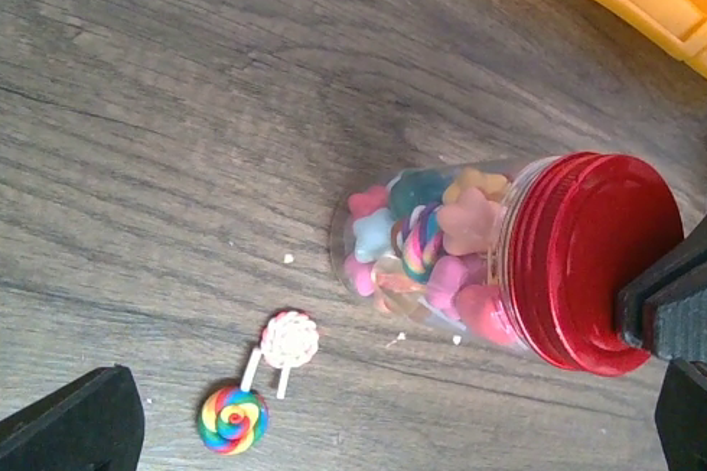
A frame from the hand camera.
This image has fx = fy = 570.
**Question:** depth of the red lid at 598,218
Give it in inches. Leave out the unit.
**Answer:** 6.0

**Question:** Along the viewing direction, how far away is the rainbow swirl candy at 235,416? Give it in inches. Leave out the unit.
**Answer:** 8.5

**Question:** Find the true width of the rainbow swirl candy at 235,416. Give it in inches. Leave out the unit.
**Answer:** 1.0

